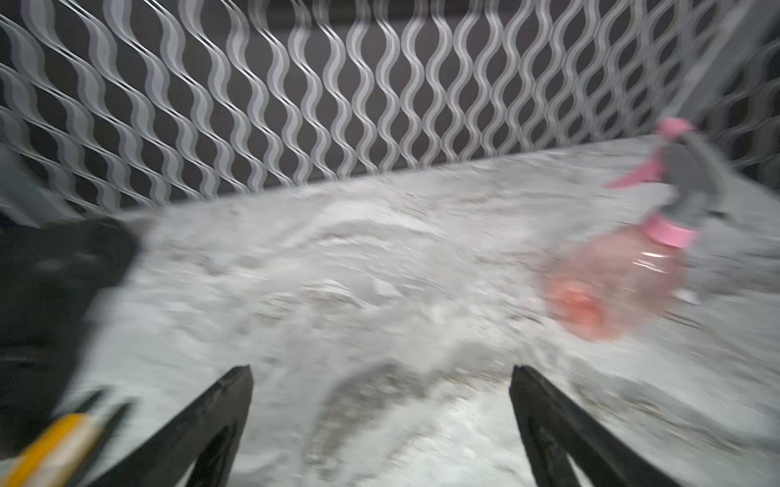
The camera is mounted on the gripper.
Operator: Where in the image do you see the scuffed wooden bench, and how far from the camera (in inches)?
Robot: I can't tell, because I don't see any scuffed wooden bench.
Operator: Fingertips: closer than 14 inches to the spray nozzle at 692,177? Return a boolean.
Robot: true
